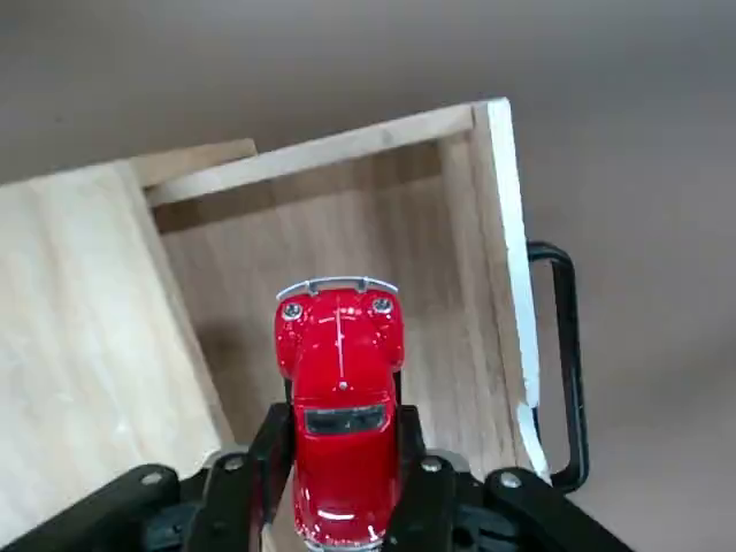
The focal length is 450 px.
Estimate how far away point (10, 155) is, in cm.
34.5
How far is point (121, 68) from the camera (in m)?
0.325
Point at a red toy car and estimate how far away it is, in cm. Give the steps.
Pixel: (338, 324)
Edges: (294, 415), (395, 412)
Size in pixels = √((395 - 294)² + (415 - 412)²) = 101 px
Actual size ≈ 3.2 cm
Depth = focal length · actual size / size in pixels = 450 · 3.2 / 101 = 14.3 cm
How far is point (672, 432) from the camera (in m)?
0.440
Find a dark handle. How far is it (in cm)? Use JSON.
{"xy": [568, 480], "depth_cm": 28.3}
